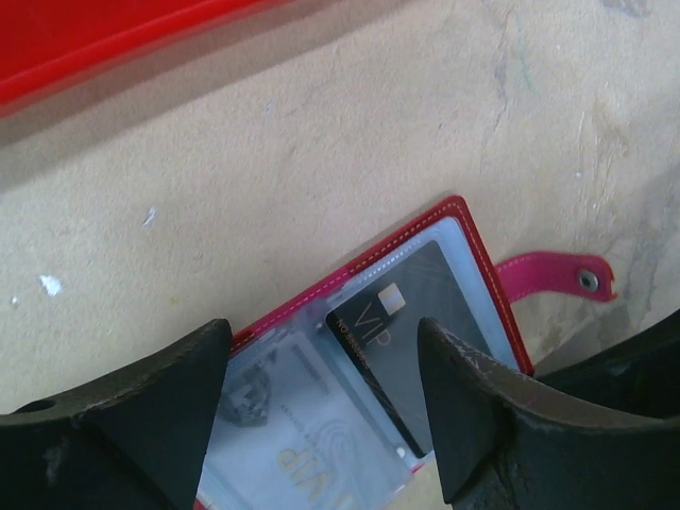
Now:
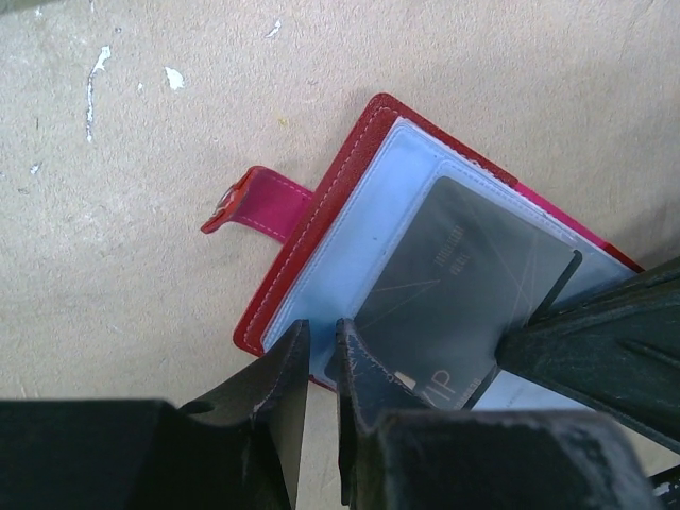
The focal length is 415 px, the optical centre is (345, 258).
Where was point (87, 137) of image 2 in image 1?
out of view
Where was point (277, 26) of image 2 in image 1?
[152, 213]
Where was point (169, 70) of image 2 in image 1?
[44, 278]
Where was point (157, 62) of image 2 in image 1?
[29, 273]
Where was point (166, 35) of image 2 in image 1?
[34, 246]
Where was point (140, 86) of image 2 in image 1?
[15, 300]
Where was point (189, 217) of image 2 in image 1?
hidden
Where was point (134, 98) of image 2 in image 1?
[10, 312]
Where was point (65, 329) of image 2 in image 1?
out of view
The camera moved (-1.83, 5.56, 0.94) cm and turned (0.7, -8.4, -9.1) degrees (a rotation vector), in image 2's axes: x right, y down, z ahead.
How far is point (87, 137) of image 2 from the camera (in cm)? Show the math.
Same point in image 1: out of view, so can't triangulate
Estimated depth ≈ 13.2 cm
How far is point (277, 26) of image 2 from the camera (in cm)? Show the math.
Same point in image 1: (152, 213)
Lens distortion: small
Corrected for the turn = (152, 213) rotated by (-0.7, 8.4, 9.1) degrees = (230, 197)
Parallax in y = 197 - 26 = 171 px
Pixels from centre = 197 - 258 = -61 px
Depth = (focal length × move down - pixels from centre × move ahead) / parallax = (415 × 5.56 - (-61) × 0.94) / 171 = (2307.4 - (-57.34)) / 171 = 2364.74 / 171 = 13.8 cm
